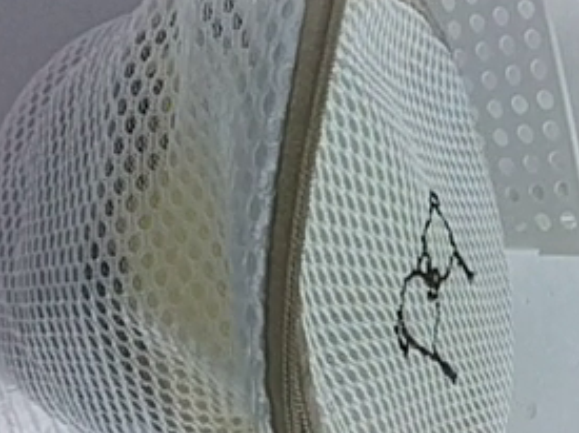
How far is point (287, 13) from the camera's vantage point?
5.50 inches

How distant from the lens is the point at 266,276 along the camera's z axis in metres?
0.128

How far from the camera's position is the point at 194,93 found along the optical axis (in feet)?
0.492

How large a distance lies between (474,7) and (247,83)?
23.5 cm

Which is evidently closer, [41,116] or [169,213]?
[169,213]

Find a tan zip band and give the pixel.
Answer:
(291, 202)

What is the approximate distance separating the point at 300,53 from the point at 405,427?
0.094 meters

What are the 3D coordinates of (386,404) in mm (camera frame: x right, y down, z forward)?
(22, 45, 166)

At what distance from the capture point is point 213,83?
5.78 inches

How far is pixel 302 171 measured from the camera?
0.428ft

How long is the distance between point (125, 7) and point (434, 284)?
162 mm

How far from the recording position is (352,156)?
0.536 ft

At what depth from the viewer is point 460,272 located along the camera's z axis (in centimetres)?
21.1

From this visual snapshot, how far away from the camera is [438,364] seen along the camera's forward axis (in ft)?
0.631

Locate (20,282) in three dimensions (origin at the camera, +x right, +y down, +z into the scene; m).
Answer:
(-0.077, 0.019, 0.196)

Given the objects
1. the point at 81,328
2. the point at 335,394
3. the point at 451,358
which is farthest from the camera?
the point at 451,358

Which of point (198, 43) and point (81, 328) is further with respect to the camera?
point (81, 328)

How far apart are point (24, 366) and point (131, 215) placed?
0.081 meters
